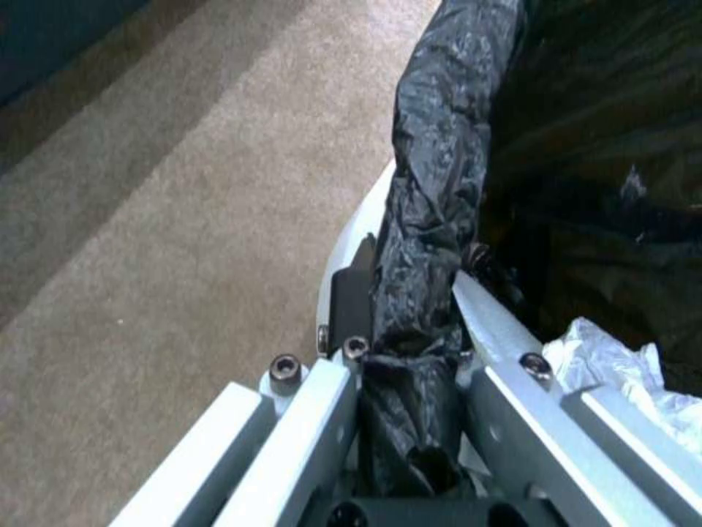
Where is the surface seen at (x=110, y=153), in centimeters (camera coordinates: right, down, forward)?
(-32.7, -11.2, 48.2)

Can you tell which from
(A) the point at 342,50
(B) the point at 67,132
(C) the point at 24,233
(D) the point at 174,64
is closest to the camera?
(C) the point at 24,233

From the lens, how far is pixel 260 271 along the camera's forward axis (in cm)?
47.8

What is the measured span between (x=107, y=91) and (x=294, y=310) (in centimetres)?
36.5

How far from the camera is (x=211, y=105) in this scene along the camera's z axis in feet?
1.80

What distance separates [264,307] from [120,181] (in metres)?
0.23

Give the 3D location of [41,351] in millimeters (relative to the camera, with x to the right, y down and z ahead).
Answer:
(-340, 73, 389)

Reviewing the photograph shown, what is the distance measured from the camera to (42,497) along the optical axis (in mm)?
350

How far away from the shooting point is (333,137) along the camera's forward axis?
1.915 feet

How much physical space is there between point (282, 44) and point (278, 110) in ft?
0.38

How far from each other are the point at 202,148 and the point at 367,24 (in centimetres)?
38.5

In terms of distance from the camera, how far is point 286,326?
46.2 cm

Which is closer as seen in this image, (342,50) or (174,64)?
(174,64)

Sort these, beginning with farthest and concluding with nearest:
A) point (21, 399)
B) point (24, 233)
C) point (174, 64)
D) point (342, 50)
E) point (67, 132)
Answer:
1. point (342, 50)
2. point (174, 64)
3. point (67, 132)
4. point (24, 233)
5. point (21, 399)

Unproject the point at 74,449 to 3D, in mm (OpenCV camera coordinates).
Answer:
(-286, 145, 368)

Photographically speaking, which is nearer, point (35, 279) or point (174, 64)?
point (35, 279)

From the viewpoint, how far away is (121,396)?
393 millimetres

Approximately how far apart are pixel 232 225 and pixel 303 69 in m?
0.26

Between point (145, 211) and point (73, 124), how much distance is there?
0.14 metres

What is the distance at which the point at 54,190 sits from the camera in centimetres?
44.9

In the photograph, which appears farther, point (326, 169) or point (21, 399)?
point (326, 169)

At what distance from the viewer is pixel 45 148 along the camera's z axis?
1.520ft

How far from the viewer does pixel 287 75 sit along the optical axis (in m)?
0.60
